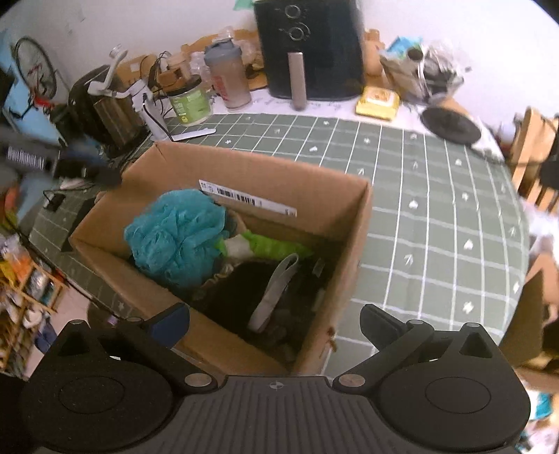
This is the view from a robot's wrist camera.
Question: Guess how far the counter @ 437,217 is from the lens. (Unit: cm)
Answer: 34.2

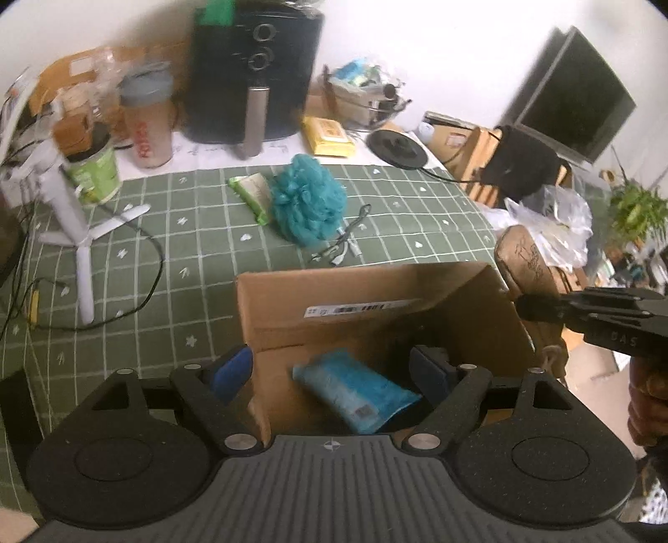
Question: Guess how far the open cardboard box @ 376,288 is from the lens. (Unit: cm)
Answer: 27.8

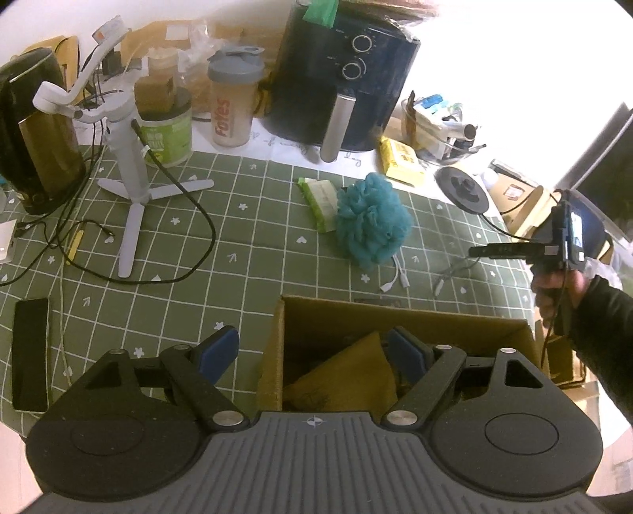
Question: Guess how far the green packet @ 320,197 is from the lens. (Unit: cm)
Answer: 46.0

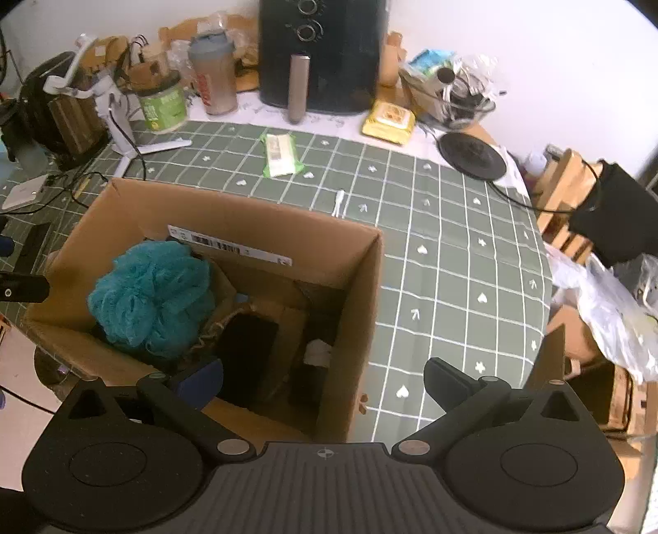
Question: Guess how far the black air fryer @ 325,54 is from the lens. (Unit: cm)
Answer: 43.6

